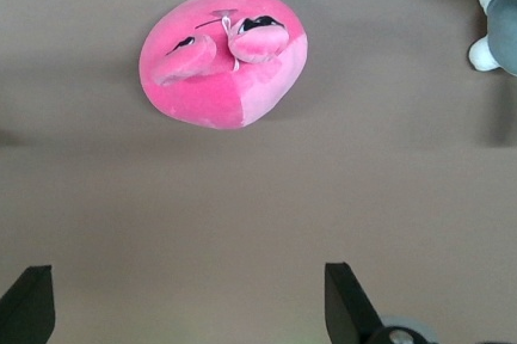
Question: You're trying to reach the pink toy at <223, 55>. Move left or right?
Answer: Right.

Question: The pink toy at <223, 55>: still ahead of the fingertips after they advance 0.4m in the direction they face?
Answer: No.

Question: Is the ear at <191, 55> positioned less than 0.4m from the arm's fingertips?
Answer: Yes.

